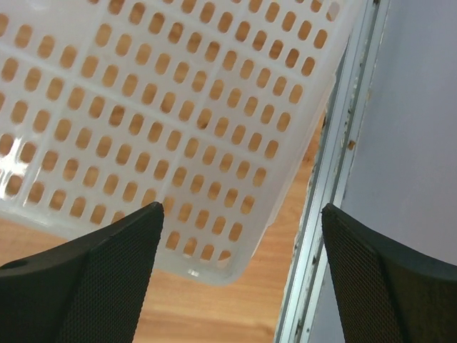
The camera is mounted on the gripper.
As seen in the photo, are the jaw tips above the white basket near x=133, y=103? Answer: No
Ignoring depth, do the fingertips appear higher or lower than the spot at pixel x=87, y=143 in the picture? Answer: Lower
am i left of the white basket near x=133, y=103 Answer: No
